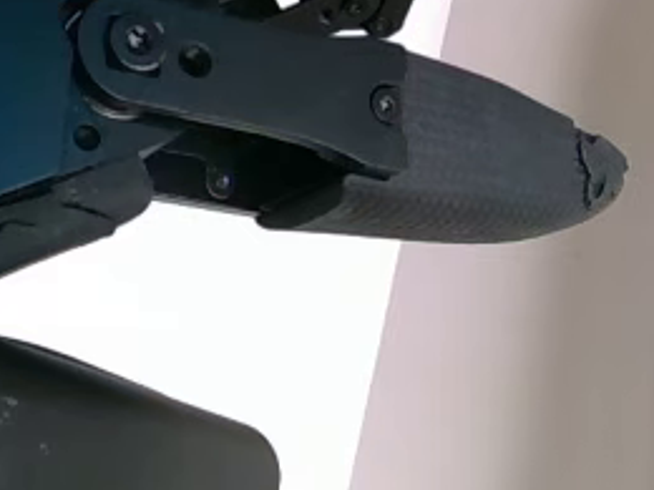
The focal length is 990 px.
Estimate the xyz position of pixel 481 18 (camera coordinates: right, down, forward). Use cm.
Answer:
(11.3, -16.9, 74.6)

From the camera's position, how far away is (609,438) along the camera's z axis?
0.61 metres

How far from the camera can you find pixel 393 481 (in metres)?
0.62

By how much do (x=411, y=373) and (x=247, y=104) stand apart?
56.7cm

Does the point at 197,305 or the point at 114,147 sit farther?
the point at 197,305

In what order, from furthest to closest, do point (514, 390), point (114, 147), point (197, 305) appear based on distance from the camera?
point (514, 390)
point (197, 305)
point (114, 147)

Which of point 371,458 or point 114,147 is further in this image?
point 371,458

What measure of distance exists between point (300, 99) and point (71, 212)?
2.4 cm

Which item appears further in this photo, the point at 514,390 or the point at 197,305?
the point at 514,390

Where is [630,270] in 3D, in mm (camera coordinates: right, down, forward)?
(185, 14, 643)

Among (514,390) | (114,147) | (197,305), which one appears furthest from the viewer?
(514,390)

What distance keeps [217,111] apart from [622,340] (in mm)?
573

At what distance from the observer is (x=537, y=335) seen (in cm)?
64.0

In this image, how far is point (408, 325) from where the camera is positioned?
66.0cm

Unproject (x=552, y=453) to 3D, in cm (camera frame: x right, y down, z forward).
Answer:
(13.0, 12.2, 61.0)

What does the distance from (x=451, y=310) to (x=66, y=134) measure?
0.59 metres

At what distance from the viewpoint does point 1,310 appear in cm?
27.0

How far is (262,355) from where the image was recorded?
1.509ft

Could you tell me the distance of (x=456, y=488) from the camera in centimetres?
61.4

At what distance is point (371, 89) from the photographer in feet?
0.33

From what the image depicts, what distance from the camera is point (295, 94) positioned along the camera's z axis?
9.4 centimetres

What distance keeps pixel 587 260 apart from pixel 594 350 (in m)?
0.06
